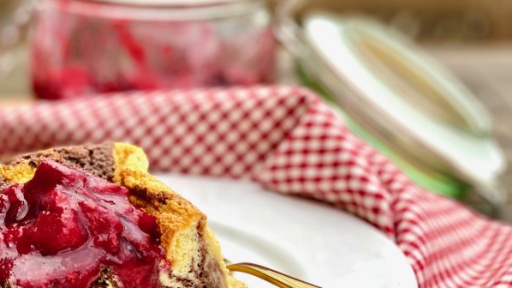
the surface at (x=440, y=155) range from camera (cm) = 72.8
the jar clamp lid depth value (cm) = 76.4
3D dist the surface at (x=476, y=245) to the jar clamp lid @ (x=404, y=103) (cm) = 11.3
